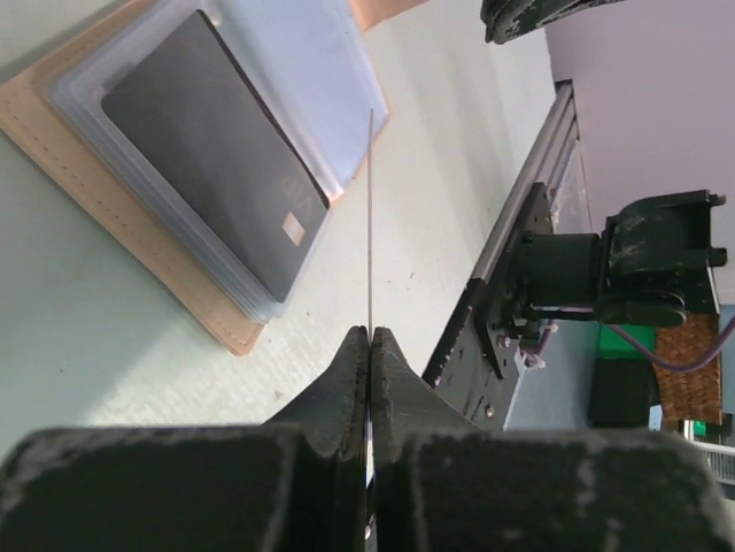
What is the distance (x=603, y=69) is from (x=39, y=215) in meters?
0.634

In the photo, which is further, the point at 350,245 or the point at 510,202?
the point at 510,202

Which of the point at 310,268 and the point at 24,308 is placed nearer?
the point at 24,308

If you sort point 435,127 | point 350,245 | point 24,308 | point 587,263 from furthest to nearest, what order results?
point 587,263, point 435,127, point 350,245, point 24,308

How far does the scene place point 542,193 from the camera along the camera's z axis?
47.7 cm

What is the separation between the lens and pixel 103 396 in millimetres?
142

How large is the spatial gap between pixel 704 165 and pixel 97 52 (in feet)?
2.276

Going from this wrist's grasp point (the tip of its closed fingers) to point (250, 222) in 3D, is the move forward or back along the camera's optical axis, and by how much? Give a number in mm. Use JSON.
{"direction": "forward", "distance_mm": 20}

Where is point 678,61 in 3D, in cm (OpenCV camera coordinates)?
(35.3, -24.3, 55.0)

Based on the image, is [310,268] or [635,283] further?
[635,283]

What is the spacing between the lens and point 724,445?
11.069 feet

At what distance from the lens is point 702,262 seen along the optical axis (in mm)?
317

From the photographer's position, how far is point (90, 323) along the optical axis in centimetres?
13.8

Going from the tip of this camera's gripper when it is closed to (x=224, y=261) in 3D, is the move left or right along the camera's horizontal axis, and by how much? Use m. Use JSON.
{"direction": "left", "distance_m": 0.047}

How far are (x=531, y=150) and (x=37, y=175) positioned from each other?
1.485 ft

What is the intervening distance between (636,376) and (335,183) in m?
0.654

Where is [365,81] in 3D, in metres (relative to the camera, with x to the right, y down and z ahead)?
(-0.001, -0.092, 0.233)

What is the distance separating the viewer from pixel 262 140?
17.5cm

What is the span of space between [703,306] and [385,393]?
333 mm

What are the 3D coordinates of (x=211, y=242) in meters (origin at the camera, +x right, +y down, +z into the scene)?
(-0.049, -0.011, 0.156)

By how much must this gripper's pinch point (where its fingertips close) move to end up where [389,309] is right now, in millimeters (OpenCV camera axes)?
(11, 0, 118)

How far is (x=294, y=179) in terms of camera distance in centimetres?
18.8

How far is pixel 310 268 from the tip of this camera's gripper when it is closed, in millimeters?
74

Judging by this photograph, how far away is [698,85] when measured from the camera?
55.6cm

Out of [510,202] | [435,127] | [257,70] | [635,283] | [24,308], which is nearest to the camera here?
[24,308]

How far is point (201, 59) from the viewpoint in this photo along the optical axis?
0.154 meters

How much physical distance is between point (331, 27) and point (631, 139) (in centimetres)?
55.3
